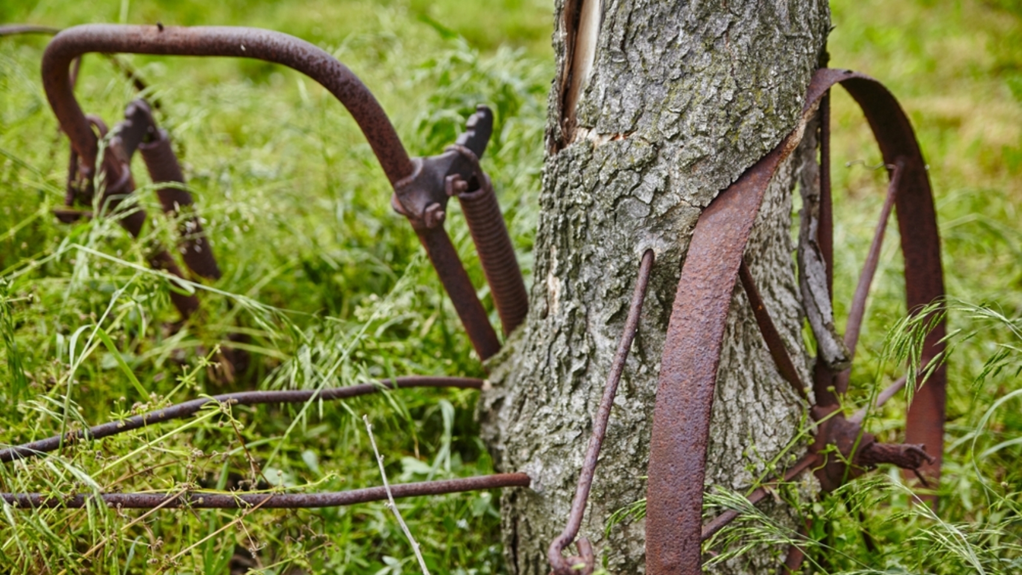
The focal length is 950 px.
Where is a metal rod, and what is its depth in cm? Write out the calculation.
Pixel: (266, 497)
Edges: (0, 497), (528, 485)
Size in pixels = √((528 - 0)² + (497 - 485)²) = 528 px
Real size ≈ 58.8 cm
Distance = focal length × real size / size in pixels = 950 × 58.8 / 528 = 105.8 cm
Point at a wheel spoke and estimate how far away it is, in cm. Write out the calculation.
Pixel: (869, 276)
Edges: (838, 393), (899, 157)
Size in pixels = √((899 - 838)² + (393 - 157)²) = 244 px
Real size ≈ 31.9 cm
Distance = focal length × real size / size in pixels = 950 × 31.9 / 244 = 124.2 cm
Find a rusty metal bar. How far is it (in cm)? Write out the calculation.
Pixel: (303, 65)
Edges: (71, 27), (497, 341)
Size in pixels = √((497 - 71)² + (341 - 27)²) = 529 px
Real size ≈ 65.6 cm
Distance = focal length × real size / size in pixels = 950 × 65.6 / 529 = 117.8 cm
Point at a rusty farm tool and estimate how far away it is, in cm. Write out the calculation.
Pixel: (374, 122)
Edges: (47, 53), (509, 242)
Size in pixels = √((509 - 47)² + (242 - 53)²) = 499 px
Real size ≈ 64.3 cm
Distance = focal length × real size / size in pixels = 950 × 64.3 / 499 = 122.4 cm
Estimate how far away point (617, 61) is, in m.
1.04
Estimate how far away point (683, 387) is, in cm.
94.9
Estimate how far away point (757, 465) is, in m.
1.14
